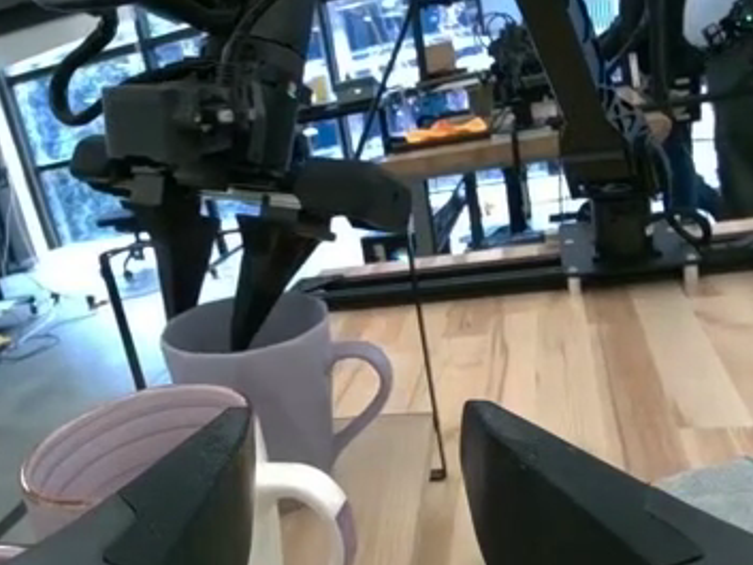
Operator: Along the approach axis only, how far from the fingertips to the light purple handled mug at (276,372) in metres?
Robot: about 0.206 m
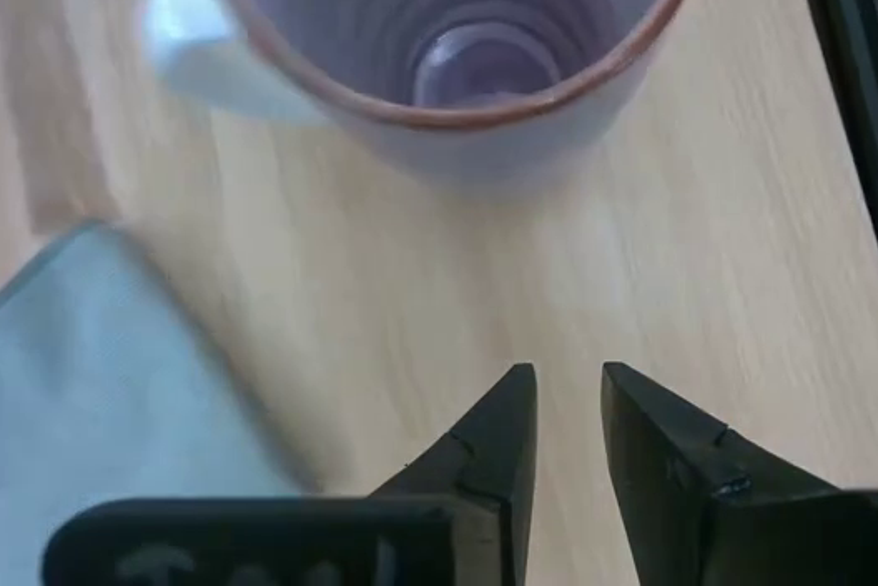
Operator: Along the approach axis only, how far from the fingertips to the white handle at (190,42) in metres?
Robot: about 0.033 m
